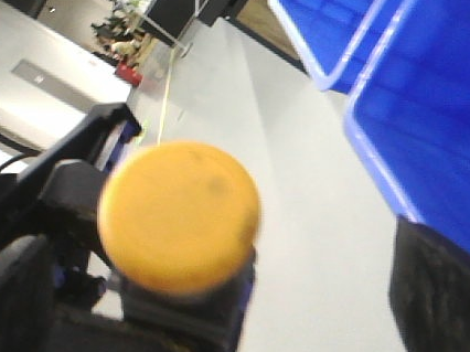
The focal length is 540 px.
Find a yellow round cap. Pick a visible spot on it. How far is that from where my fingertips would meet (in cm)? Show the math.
Where the fingertips would meet: pixel (224, 269), depth ≈ 11.7 cm
Yellow round cap: pixel (181, 205), depth ≈ 12.4 cm
Forward = object depth - fingertip depth = 12.4 - 11.7 = 0.7 cm
Right of the fingertips ≈ -1.0 cm
Down from the fingertips ≈ -1.3 cm
Straight-line distance = √(forward² + right² + down²) = √(0.7² + (-1.0)² + (-1.3)²) = 1.8 cm
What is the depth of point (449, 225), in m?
0.297
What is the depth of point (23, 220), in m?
0.190
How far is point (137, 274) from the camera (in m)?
0.119
